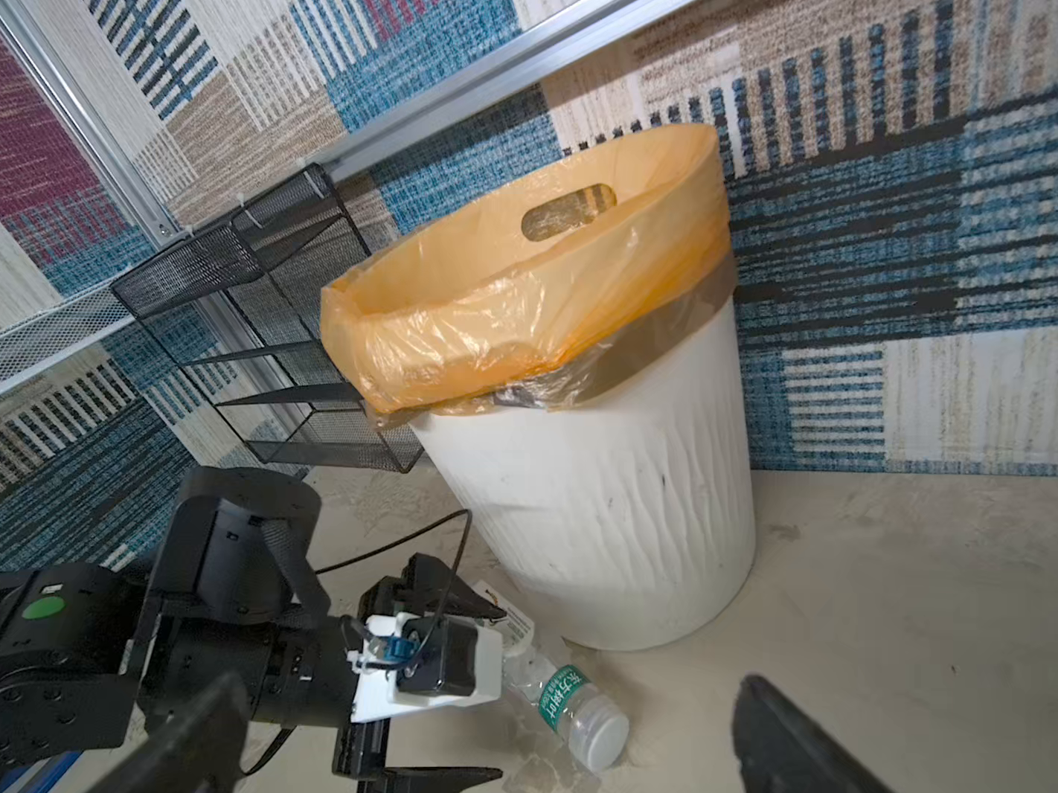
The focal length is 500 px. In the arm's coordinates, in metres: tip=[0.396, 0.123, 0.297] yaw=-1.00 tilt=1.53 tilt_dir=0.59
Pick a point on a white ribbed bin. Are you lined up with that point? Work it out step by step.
White ribbed bin: pixel (607, 492)
Spot straight below the gripper: below the image
Gap right in the image ≈ 0.028 m
Gap up in the image ≈ 0.172 m
Image right, in the arm's axes = (cos(yaw), sin(yaw)) = (cos(-1.00), sin(-1.00)) = (0.540, -0.841)
Image up, in the arm's axes = (-sin(yaw), cos(yaw)) = (0.841, 0.540)
Move = gap right × image right + gap up × image up = 0.028 × (0.540, -0.841) + 0.172 × (0.841, 0.540) = (0.160, 0.069) m
New position = tip + move = (0.396, 0.123) + (0.160, 0.069) = (0.556, 0.192) m
Distance to move = √(0.160² + 0.069²) = 0.174 m
Lined up (within 0.02 m)? 0.174 ≥ 0.02, so no
